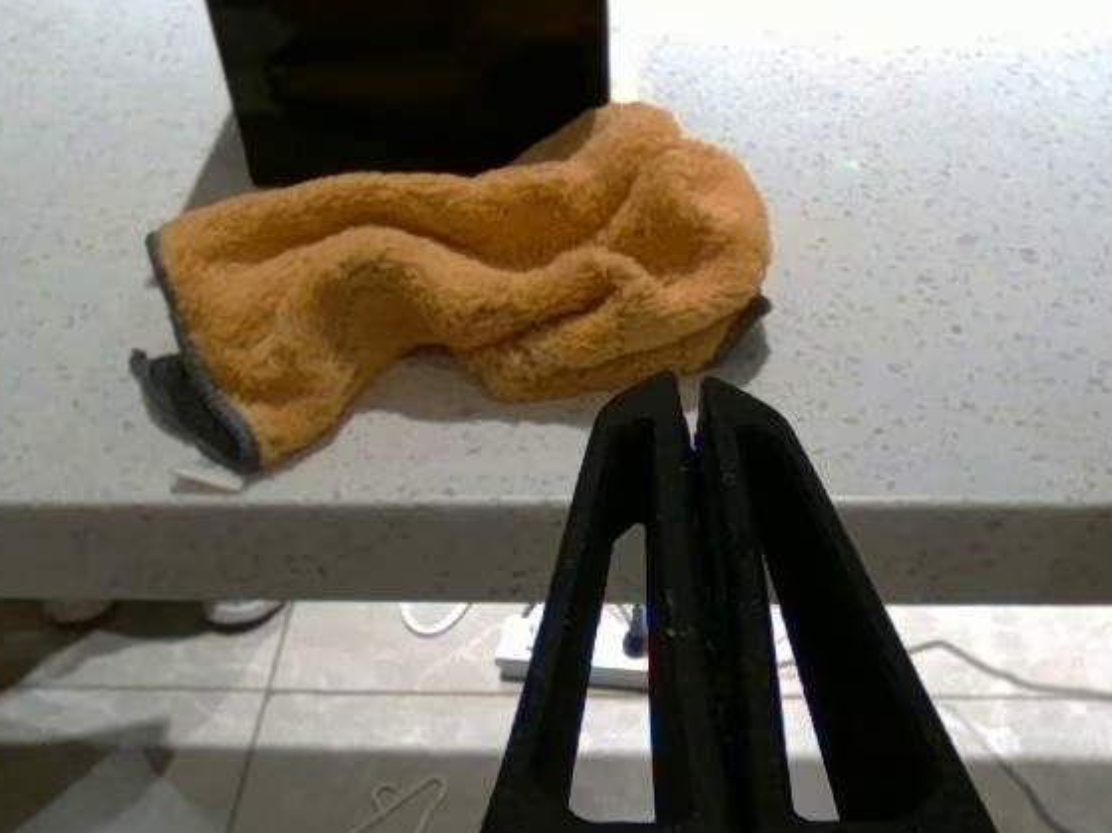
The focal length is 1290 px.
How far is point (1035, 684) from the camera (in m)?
1.286
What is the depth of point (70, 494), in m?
0.337
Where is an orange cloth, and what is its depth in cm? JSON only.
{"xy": [571, 263], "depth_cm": 35.0}
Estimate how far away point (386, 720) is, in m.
1.286
